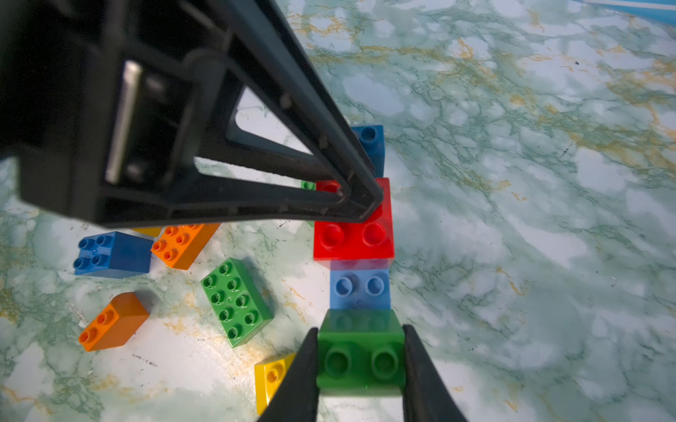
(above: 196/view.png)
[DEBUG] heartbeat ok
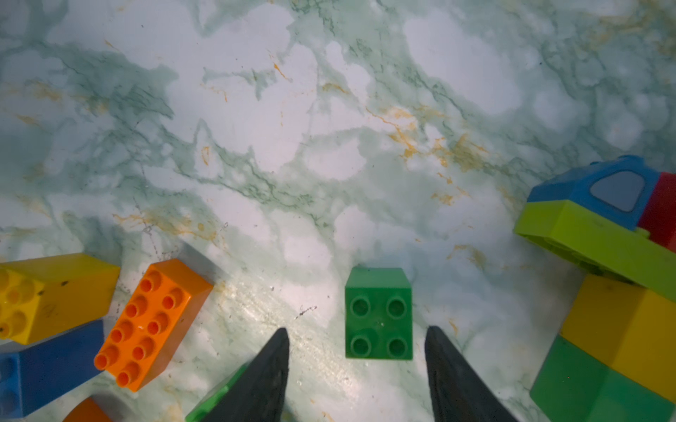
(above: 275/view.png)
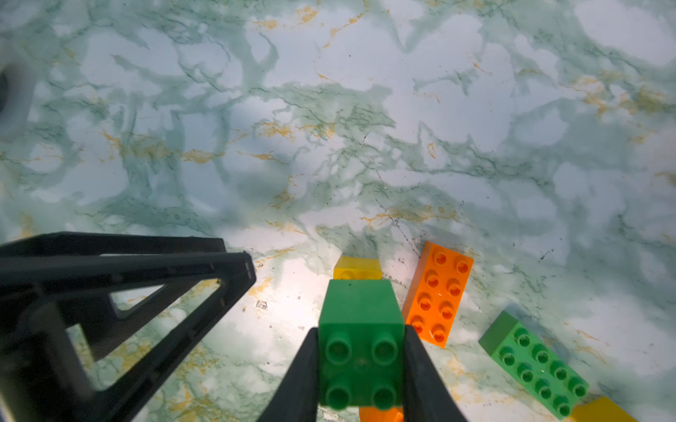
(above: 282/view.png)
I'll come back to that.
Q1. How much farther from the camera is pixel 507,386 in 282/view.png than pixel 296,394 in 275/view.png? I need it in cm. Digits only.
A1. 3.7

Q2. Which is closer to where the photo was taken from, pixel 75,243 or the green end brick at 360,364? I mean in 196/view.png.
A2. green end brick at 360,364

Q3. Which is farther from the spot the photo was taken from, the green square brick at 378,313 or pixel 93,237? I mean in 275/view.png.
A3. pixel 93,237

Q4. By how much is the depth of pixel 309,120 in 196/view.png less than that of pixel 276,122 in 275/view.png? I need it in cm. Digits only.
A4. 9.4

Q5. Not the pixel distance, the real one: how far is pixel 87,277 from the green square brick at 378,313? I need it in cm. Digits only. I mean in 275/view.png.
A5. 17.8

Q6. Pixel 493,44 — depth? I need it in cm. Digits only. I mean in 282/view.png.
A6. 19.1

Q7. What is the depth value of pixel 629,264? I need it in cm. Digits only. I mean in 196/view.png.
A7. 19.7

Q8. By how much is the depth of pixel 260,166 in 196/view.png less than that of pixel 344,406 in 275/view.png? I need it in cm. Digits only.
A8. 4.7

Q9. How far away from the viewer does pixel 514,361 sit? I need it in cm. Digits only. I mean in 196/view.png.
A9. 18.3

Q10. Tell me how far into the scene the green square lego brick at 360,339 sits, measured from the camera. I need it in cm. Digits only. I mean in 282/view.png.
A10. 8.5

